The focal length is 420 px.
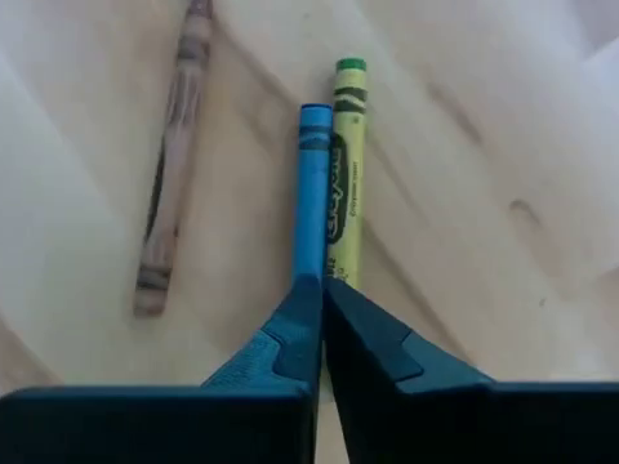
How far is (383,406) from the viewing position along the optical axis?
64 mm

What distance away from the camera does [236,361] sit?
6.3 centimetres

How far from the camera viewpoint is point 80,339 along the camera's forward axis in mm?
106

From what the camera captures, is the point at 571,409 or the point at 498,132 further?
the point at 498,132

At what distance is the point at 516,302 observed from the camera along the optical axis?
11.6 centimetres

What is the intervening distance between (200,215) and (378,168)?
48mm

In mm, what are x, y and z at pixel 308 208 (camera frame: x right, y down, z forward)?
(0, -6, 101)

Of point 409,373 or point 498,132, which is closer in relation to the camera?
point 409,373

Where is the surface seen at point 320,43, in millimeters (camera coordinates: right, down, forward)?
(3, -48, 107)

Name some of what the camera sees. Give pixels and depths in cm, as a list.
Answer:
- thin blue wax crayon [312,193]: 10.1 cm
- yellow-green crayon [348,168]: 10.3 cm
- pale wooden table [550,154]: 11.4 cm

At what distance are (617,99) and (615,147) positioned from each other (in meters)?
0.01

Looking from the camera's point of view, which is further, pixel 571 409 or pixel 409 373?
pixel 409 373

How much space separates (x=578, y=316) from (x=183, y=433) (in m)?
0.12

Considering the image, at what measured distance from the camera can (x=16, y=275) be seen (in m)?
0.10

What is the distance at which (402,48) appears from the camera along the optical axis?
0.11m

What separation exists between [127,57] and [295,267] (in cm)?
6.8

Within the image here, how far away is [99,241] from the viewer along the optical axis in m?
0.10

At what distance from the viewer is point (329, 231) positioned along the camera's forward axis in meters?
0.10
